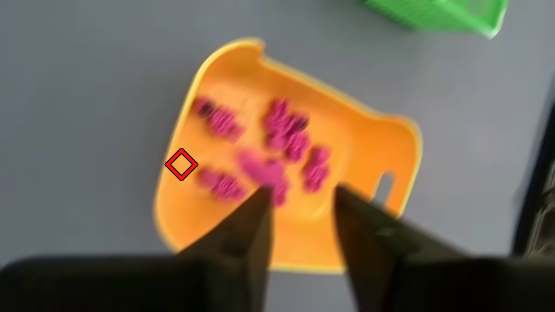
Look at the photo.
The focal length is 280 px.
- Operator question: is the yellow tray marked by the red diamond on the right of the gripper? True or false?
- False.
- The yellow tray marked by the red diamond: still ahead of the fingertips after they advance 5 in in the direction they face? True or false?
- False.
